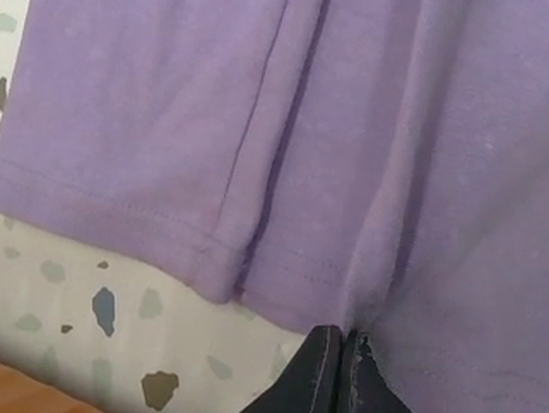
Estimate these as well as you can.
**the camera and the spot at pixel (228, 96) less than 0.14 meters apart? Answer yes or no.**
no

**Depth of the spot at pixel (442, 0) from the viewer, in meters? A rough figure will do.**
0.21 meters

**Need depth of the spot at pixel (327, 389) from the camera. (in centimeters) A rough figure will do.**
10 centimeters

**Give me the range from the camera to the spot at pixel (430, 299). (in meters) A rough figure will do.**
0.22 meters

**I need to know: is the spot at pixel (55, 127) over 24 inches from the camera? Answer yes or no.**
no

